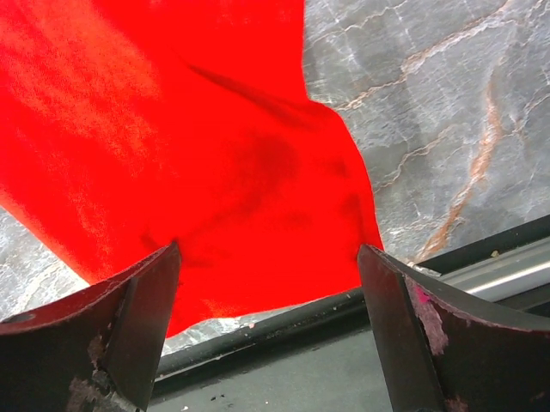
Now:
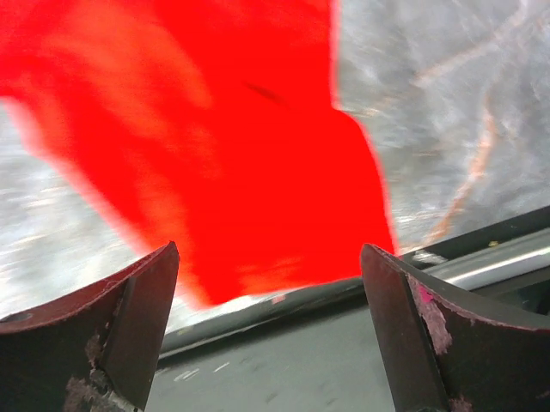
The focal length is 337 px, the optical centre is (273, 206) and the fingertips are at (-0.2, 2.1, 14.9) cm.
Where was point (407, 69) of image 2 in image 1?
[395, 51]
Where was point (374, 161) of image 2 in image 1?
[360, 156]
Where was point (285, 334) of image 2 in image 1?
[260, 365]
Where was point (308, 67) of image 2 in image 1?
[277, 50]
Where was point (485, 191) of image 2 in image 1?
[488, 196]
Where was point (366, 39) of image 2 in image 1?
[346, 15]
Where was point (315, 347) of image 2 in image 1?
[296, 379]
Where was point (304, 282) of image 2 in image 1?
[283, 301]
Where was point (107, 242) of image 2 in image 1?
[44, 266]
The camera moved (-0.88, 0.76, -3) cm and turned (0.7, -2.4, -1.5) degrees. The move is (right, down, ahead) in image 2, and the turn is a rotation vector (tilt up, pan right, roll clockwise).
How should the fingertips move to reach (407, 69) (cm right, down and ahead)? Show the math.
In image 1: (395, 51)
Lens distortion: small
Without the rotation = (395, 51) rotated by (-0.7, 2.4, 1.5) degrees = (415, 57)
Parallax in y = 57 − 69 = -12 px
Pixels from centre = 57 − 206 = -149 px
Depth = (focal length × move down − pixels from centre × move ahead) ÷ parallax = (337 × 0.76 − (-149) × (-3)) ÷ (-12) = (256.12 − 447) ÷ (-12) = -190.88 ÷ (-12) = 15.9 cm
Right of the camera = (x − centre x) × depth ÷ focal length = (407 − 273) × 15.9 ÷ 337 = 6.3 cm
Down from the camera = (y − centre y) × depth ÷ focal length = (69 − 206) × 15.9 ÷ 337 = -6.5 cm
Offset = (right, down, depth) − fingertips = (6.3, -6.5, 15.9) − (-0.2, 2.1, 14.9) = (6.5, -8.6, 1.0) cm
If I closed now, would that point be between the fingertips? no
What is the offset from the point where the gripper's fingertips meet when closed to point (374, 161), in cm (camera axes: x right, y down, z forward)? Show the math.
In image 1: (360, 156)
Lens distortion: small
Without the rotation = (360, 156) rotated by (-0.7, 2.4, 1.5) degrees = (376, 162)
Parallax in x = 376 − 374 = 2 px, too small to triangulate
Depth by eye ≈ 17.6 cm
Right of the camera = (x − centre x) × depth ÷ focal length = (374 − 273) × 17.6 ÷ 337 = 5.3 cm
Down from the camera = (y − centre y) × depth ÷ focal length = (161 − 206) × 17.6 ÷ 337 = -2.4 cm
Offset = (right, down, depth) − fingertips = (5.3, -2.4, 17.6) − (-0.2, 2.1, 14.9) = (5.5, -4.5, 2.7) cm
If I closed now, would that point be between the fingertips? no
